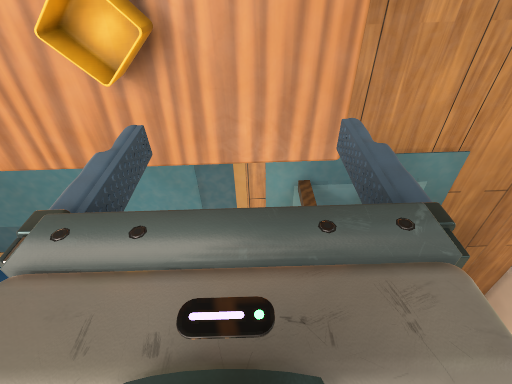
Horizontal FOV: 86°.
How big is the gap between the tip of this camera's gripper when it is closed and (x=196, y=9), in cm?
27.2

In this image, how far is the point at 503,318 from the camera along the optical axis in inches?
80.74

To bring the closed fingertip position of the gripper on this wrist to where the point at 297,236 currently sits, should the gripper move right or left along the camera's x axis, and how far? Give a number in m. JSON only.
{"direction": "right", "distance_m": 0.018}

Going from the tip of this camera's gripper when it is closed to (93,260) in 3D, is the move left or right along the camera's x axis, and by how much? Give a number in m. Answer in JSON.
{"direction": "left", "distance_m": 0.032}

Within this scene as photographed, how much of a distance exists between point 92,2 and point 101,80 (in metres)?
0.089

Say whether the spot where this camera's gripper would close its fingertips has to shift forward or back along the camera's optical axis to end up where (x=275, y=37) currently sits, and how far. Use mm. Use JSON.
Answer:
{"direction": "forward", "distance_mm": 200}

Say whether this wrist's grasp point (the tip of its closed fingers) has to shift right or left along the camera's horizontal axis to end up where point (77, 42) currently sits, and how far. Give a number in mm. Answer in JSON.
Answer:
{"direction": "left", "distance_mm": 224}

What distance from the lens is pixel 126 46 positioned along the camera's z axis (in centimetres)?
36.1

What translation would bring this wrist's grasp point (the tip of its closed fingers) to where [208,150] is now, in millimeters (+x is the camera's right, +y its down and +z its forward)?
(-74, -39, 306)

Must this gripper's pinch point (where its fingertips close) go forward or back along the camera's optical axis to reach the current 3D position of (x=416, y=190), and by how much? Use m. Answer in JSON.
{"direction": "back", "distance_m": 0.058}

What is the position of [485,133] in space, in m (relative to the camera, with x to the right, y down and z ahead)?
(1.079, -0.275, 1.287)

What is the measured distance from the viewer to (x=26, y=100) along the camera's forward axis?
406 mm

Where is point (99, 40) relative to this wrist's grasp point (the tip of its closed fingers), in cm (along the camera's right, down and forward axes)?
(-19.6, -16.5, 19.5)

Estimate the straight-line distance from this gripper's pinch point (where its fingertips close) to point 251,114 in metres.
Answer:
0.281

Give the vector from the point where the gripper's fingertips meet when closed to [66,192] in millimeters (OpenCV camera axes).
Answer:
(-67, 32, -53)

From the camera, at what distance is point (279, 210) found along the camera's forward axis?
0.078 metres

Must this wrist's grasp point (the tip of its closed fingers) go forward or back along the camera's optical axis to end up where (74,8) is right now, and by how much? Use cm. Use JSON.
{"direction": "forward", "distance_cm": 17.3}

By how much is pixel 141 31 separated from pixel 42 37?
0.115 m

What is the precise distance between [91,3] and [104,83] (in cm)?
9.2

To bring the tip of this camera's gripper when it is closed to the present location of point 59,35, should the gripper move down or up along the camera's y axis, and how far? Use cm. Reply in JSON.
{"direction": "up", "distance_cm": 16.1}
